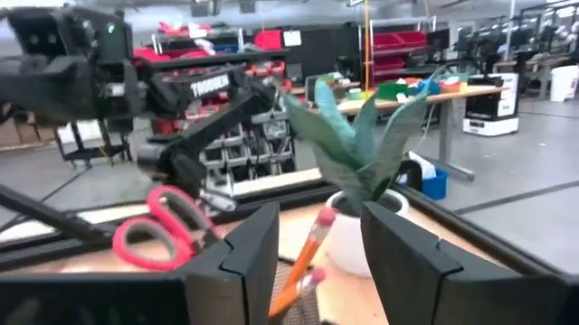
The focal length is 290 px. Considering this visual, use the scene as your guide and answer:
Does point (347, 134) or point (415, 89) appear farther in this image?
point (415, 89)

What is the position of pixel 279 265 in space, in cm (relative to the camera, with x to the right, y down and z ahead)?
(-1.5, 13.1, 37.5)

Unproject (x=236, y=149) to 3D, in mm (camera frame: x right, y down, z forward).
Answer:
(-389, -105, 2110)

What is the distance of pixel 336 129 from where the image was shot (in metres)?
0.295

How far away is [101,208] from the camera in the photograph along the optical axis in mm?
614

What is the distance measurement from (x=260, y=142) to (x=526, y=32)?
432.8 centimetres

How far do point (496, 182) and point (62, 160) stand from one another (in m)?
5.455

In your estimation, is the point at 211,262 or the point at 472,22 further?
the point at 472,22

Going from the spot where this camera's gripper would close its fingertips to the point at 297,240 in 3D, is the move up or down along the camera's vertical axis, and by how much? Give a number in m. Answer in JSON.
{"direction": "down", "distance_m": 0.093}

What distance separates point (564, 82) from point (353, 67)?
3.331 m

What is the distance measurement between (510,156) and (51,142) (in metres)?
6.588

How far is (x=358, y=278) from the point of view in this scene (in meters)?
0.337

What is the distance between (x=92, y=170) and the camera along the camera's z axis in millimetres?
3910

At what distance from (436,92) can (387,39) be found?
7.642ft

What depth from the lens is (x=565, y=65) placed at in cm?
450.4

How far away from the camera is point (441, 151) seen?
9.058 ft

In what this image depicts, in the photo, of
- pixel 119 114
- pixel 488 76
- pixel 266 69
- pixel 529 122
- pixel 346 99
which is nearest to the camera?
pixel 119 114

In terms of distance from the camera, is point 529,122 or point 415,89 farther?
point 529,122

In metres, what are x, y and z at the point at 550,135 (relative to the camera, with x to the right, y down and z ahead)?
(3.073, -0.333, 3.422)

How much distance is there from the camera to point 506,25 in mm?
4240

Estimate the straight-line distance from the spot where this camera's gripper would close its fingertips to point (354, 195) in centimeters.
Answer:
23.1

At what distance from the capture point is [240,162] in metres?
2.105

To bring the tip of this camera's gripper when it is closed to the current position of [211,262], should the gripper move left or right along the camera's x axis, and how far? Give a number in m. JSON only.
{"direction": "left", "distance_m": 0.027}

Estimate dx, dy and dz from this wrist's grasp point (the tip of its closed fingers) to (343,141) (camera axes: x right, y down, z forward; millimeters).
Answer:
(43, -41, 186)

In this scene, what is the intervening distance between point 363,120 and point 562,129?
15.323ft

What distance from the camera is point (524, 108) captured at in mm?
4721

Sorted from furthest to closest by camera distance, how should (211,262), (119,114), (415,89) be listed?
(415,89) → (119,114) → (211,262)
